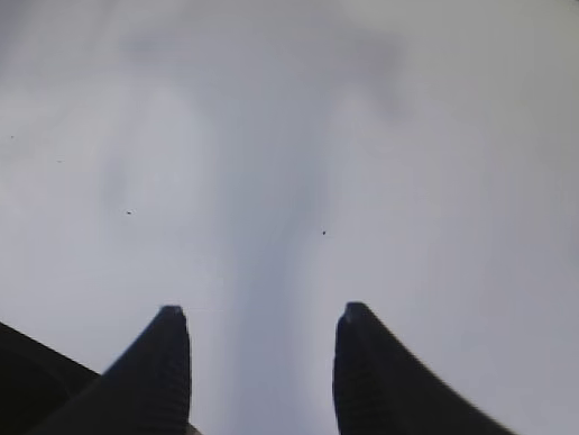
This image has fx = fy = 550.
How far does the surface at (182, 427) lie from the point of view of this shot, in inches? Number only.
4.2
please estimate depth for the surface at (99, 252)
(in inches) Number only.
14.2
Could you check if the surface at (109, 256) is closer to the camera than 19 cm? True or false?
false
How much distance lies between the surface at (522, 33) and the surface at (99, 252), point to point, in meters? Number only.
0.308
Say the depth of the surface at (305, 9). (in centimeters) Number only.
35.8
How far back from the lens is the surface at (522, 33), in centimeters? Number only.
35.8
